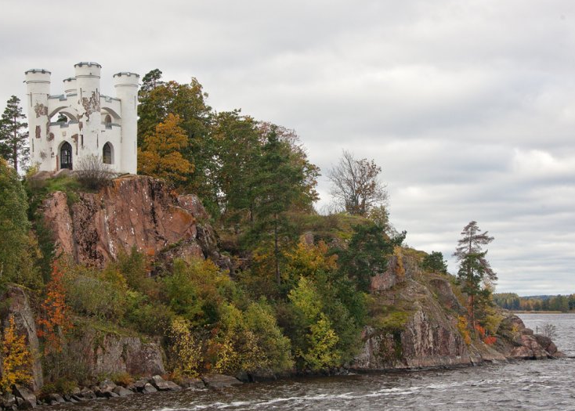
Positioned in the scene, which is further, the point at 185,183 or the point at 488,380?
the point at 185,183

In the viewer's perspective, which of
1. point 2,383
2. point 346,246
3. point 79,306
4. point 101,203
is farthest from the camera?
point 346,246

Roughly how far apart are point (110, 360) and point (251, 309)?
45.4ft

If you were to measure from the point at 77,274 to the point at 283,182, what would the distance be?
2255 cm

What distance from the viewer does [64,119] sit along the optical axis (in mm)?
76323

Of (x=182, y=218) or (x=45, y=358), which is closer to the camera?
(x=45, y=358)

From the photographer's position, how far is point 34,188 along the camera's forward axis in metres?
61.1

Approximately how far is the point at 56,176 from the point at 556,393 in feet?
151

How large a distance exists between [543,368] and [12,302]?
50.5 m

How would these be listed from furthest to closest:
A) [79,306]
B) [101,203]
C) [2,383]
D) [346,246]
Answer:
[346,246] → [101,203] → [79,306] → [2,383]

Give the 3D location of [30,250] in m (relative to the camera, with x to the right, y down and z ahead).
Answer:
(-17.85, 3.15, 50.52)

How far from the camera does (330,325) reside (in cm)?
6358

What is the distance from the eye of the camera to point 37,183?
205 feet

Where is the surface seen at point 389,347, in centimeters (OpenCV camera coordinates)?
(954, 1331, 6716)

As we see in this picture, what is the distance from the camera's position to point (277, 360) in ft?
192

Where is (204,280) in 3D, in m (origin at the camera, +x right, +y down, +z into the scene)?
(-7.04, 6.35, 61.15)

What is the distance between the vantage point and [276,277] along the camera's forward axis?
230 feet

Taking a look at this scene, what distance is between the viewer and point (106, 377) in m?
49.5

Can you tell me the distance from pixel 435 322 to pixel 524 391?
63.1 feet

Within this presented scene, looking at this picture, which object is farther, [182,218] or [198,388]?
[182,218]

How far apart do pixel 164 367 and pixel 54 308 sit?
9581 mm

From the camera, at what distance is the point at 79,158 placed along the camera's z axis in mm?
69109

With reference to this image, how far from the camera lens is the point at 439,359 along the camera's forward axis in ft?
232
